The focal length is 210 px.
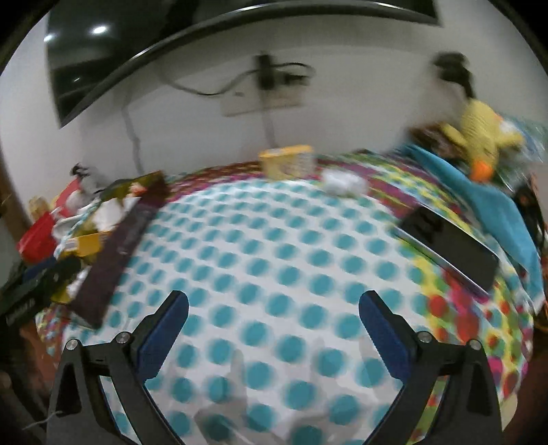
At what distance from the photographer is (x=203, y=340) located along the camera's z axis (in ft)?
0.546

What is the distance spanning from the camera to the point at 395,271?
0.185 metres

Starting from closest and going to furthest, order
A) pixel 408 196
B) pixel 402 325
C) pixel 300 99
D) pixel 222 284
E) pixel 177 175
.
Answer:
pixel 402 325 < pixel 222 284 < pixel 408 196 < pixel 300 99 < pixel 177 175

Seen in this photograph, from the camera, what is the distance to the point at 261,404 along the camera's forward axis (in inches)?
4.66

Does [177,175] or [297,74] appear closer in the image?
[297,74]

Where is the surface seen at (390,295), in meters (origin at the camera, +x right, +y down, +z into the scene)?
(0.108, 0.058, 0.168)

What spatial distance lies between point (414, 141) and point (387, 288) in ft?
1.218

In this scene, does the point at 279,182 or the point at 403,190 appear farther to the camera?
the point at 279,182

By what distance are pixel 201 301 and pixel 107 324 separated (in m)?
0.141

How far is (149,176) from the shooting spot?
15.85 inches

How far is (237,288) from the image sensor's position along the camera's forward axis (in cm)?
20.8

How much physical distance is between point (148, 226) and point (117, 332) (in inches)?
8.07

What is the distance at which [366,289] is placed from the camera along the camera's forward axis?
18.0 centimetres

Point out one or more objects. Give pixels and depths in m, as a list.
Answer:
- dotted tablecloth (274,260): 0.229 m

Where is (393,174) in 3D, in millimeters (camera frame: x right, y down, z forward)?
(220, -108, 332)

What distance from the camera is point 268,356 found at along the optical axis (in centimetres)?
14.9

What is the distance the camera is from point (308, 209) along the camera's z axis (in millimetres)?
289

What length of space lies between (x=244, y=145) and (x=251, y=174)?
9.5cm
